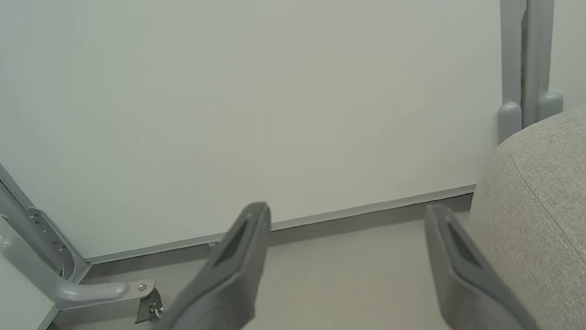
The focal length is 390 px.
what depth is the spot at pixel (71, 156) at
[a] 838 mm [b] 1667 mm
[a] 838 mm
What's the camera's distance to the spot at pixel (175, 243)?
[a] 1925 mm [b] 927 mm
[b] 927 mm
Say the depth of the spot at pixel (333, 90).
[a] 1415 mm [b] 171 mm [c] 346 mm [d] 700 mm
[d] 700 mm
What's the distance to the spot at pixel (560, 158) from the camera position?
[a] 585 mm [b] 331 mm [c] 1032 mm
[b] 331 mm
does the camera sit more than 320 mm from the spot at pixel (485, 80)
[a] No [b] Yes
[b] Yes
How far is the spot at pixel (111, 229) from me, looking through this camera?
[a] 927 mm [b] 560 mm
[a] 927 mm
